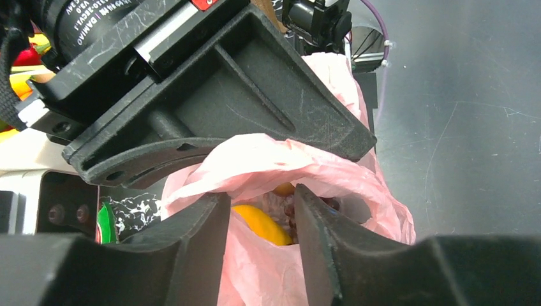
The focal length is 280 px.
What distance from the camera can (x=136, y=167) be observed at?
0.113m

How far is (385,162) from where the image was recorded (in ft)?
1.376

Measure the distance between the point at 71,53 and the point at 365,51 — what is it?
0.452m

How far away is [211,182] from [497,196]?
43.4 cm

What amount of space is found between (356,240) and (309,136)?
0.057 m

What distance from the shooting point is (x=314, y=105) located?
0.400ft

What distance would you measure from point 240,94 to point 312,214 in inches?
2.38

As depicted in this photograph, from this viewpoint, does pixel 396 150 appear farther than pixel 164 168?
Yes

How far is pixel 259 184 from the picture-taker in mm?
122

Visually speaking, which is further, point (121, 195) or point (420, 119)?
point (121, 195)

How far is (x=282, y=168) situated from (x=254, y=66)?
4.9 centimetres

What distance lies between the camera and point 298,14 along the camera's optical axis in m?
0.359

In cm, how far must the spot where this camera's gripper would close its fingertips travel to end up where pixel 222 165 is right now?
4.1

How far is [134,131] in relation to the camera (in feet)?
0.369

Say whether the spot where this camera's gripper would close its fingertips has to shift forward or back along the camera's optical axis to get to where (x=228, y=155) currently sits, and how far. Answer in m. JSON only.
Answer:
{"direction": "back", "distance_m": 0.035}

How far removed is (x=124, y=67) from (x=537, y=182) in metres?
0.506

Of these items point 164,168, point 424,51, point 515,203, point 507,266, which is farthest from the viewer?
point 424,51

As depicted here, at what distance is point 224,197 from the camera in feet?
0.412

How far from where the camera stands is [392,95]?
17.39 inches

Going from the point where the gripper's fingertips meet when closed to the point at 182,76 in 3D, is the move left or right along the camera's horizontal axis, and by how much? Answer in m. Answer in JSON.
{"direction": "left", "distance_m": 0.031}

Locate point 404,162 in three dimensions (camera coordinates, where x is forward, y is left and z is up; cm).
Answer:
(41.3, -20.9, -1.1)

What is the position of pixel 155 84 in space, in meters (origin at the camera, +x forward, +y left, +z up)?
(0.110, 0.044, 0.028)

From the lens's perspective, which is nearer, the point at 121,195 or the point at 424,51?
the point at 424,51

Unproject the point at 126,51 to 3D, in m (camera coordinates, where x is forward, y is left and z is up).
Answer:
(0.103, 0.052, 0.039)

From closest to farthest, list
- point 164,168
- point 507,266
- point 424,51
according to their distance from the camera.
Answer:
point 507,266, point 164,168, point 424,51

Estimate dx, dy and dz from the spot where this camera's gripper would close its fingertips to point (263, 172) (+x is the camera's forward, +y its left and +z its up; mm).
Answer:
(-37, -2, 11)

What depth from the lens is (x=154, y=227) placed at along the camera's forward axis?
8.6 cm
